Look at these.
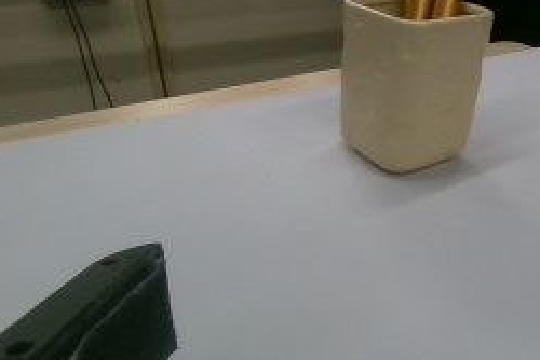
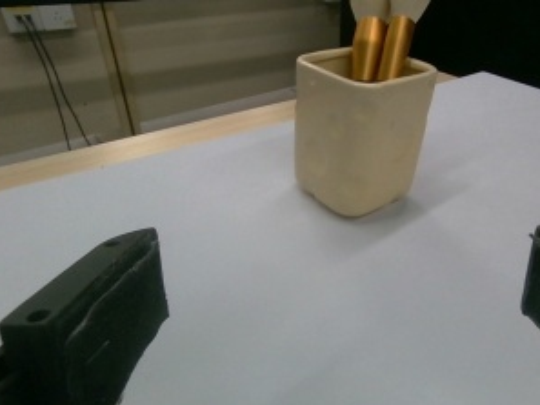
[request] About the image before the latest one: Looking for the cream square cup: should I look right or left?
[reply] right
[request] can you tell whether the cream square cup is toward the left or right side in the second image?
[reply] right
